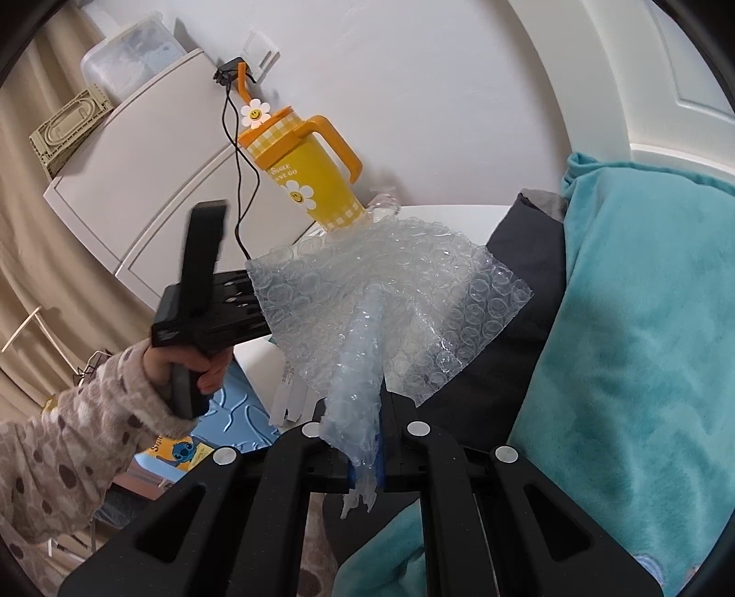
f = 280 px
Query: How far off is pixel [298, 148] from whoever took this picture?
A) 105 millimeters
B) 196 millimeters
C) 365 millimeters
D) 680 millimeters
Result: C
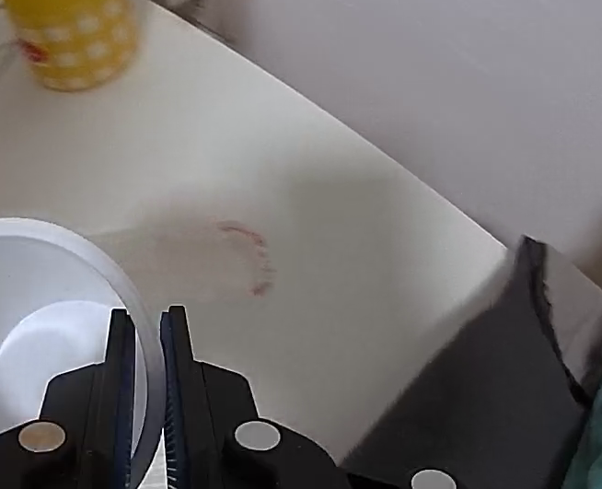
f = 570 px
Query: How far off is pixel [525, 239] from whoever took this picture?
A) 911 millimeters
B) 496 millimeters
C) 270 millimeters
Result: C
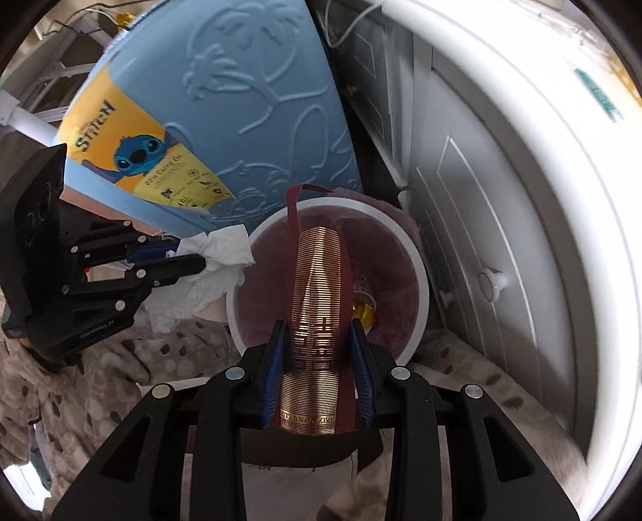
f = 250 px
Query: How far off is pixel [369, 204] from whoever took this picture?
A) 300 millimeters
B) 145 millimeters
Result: A
